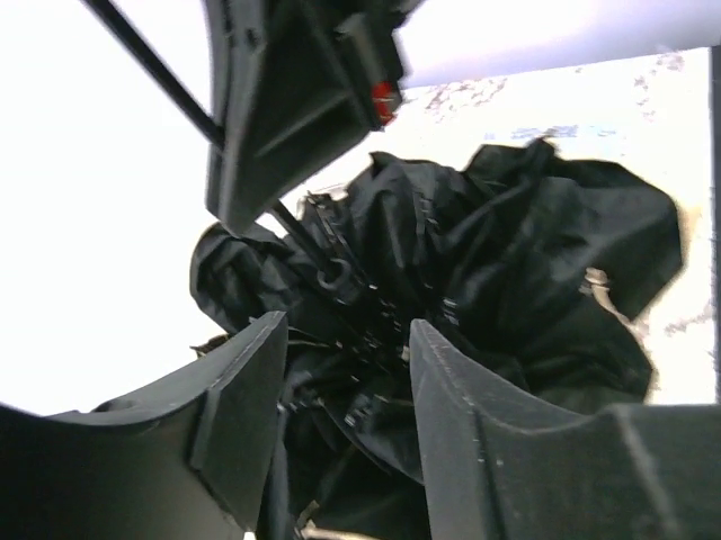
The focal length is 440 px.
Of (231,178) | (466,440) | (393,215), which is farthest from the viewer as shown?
(393,215)

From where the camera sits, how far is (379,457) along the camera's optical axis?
29.1 cm

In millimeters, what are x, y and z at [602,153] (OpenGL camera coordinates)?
(313, 160, -575)

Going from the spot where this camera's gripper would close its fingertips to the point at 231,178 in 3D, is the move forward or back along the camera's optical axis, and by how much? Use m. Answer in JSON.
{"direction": "forward", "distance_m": 0.040}

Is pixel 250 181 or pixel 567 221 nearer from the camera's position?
pixel 250 181

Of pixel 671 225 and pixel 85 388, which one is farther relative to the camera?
pixel 85 388

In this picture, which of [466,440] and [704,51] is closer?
[466,440]

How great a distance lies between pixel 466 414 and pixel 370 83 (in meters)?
0.152

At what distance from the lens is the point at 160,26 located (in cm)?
67.0

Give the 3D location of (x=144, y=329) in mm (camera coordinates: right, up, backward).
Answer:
(-343, -84, -689)

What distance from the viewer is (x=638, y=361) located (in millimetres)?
295

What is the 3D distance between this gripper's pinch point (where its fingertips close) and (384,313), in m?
0.176

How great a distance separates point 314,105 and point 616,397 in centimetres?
26.9

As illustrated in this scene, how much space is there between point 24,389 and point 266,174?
0.566m

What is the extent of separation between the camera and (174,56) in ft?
2.281

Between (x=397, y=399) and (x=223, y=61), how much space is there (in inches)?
8.66

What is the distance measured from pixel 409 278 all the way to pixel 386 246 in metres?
0.032

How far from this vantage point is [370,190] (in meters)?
0.369

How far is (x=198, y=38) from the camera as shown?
0.728 metres

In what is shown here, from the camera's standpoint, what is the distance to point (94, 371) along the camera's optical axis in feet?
2.065

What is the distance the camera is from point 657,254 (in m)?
0.278

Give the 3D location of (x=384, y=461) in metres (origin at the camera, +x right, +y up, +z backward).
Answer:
(0.014, -0.124, -0.292)

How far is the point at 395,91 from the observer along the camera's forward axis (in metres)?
0.193

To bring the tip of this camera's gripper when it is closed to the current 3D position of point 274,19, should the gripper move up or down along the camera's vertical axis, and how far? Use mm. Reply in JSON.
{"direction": "up", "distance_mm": 111}

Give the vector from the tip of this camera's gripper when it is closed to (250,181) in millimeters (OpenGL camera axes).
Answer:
(-43, 60, -45)

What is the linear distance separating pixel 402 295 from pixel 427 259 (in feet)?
0.105

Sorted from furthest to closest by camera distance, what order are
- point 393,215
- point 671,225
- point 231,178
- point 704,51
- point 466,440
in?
point 704,51, point 393,215, point 671,225, point 231,178, point 466,440
